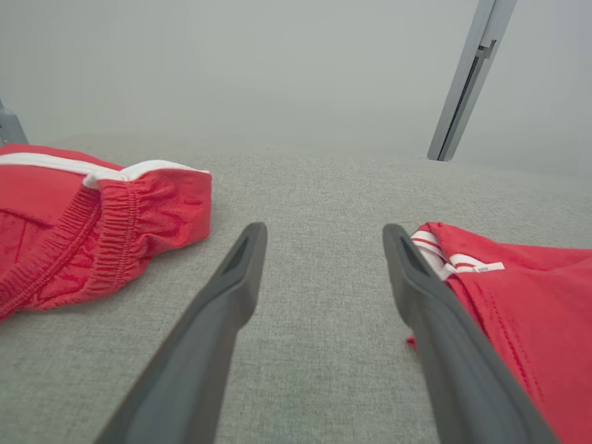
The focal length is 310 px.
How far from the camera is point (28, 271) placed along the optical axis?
17.8 centimetres

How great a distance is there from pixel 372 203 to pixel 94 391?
9.21 inches

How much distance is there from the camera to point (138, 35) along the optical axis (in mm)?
613

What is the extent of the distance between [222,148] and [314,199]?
0.482ft

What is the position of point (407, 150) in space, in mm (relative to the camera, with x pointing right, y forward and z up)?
(260, 698, 167)

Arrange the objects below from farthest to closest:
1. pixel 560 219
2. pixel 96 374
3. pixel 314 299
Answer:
pixel 560 219 → pixel 314 299 → pixel 96 374

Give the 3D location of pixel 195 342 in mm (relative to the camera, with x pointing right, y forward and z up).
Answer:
(-21, 69, -25)

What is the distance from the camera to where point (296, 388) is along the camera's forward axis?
158mm

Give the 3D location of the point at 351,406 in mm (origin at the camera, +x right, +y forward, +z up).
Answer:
(27, 152, -91)

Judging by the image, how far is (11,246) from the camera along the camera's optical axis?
19.5 cm

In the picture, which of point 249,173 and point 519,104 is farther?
point 519,104

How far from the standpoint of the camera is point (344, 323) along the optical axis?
0.610 feet

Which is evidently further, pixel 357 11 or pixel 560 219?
pixel 357 11

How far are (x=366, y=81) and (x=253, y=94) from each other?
24.1cm

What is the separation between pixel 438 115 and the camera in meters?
0.644

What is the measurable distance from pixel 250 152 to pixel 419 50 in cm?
44.1

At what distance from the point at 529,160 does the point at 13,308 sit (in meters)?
0.890

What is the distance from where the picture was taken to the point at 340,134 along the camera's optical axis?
2.278 ft

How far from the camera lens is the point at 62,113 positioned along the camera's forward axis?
738 millimetres

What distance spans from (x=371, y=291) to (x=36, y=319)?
7.62 inches

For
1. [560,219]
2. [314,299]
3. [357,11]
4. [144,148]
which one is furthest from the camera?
[357,11]

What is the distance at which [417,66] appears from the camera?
0.589 meters

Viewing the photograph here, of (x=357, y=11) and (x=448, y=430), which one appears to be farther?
(x=357, y=11)
